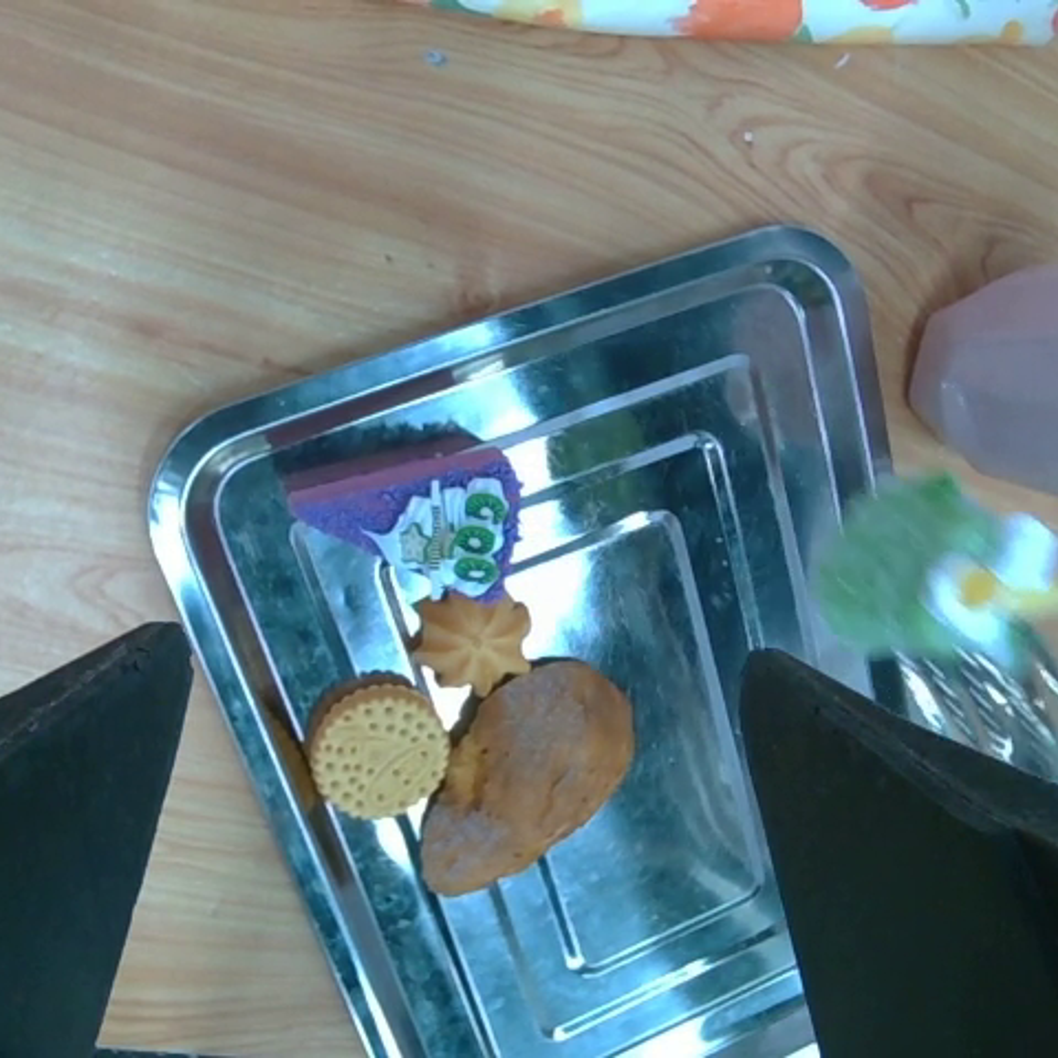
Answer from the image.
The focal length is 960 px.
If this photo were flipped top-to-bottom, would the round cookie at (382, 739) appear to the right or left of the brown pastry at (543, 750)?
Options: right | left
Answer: left
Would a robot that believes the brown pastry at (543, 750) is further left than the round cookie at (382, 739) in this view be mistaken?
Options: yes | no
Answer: yes
